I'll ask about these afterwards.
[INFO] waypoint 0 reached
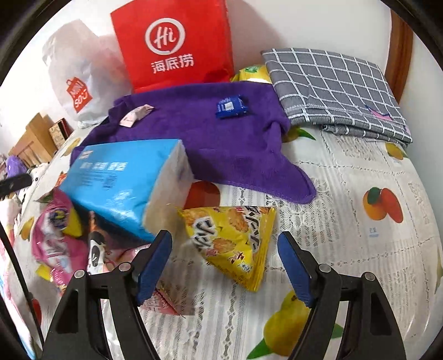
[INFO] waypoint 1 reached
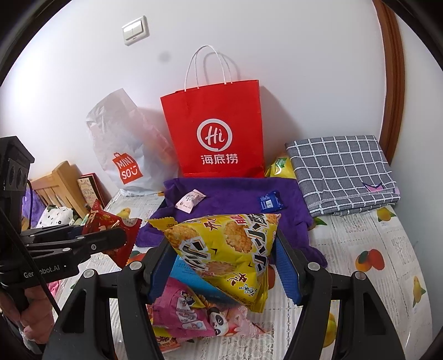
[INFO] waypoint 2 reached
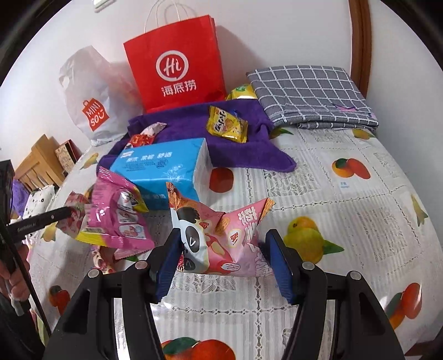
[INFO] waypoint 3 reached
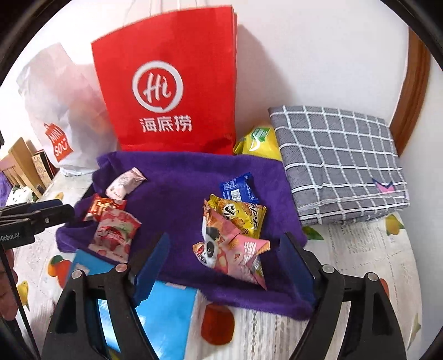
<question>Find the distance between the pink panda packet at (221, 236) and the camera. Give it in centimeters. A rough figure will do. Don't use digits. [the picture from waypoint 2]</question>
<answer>Eleven centimetres</answer>
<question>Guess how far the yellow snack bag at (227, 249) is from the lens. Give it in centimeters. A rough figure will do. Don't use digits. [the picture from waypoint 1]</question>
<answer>Nine centimetres</answer>
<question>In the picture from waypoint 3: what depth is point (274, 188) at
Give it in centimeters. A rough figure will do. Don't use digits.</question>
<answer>Twenty-four centimetres</answer>
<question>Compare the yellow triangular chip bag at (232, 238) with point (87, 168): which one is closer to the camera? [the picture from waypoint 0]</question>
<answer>The yellow triangular chip bag at (232, 238)</answer>
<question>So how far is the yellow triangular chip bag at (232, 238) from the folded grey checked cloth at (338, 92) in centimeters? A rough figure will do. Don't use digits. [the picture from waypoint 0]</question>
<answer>Thirty-three centimetres</answer>
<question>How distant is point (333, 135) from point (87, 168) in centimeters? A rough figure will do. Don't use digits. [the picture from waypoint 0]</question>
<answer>Thirty-three centimetres</answer>
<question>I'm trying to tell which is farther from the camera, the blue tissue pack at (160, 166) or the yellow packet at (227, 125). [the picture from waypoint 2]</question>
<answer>The yellow packet</answer>
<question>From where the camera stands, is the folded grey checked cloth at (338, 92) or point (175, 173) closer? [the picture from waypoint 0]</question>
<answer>Point (175, 173)</answer>
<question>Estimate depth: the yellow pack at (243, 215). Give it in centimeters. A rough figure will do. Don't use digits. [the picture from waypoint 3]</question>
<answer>Nineteen centimetres</answer>
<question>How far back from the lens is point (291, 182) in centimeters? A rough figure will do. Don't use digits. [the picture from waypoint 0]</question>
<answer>Fifteen centimetres</answer>
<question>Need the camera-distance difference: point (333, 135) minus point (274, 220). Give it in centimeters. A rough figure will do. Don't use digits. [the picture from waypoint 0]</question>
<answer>Seven centimetres</answer>
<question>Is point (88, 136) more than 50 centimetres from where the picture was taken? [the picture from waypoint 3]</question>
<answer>No</answer>
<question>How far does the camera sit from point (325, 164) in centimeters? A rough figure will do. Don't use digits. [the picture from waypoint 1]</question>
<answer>Forty centimetres</answer>
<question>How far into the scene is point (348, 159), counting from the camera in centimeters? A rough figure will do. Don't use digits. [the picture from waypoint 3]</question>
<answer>Twenty-six centimetres</answer>
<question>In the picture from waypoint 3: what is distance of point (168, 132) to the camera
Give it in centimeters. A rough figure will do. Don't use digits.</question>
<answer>Twenty-six centimetres</answer>
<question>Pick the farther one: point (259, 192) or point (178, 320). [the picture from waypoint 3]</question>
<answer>Point (259, 192)</answer>
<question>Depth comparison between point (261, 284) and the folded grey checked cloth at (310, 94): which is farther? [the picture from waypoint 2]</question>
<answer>The folded grey checked cloth at (310, 94)</answer>
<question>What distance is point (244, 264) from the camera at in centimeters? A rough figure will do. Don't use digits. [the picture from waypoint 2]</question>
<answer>Ten centimetres</answer>
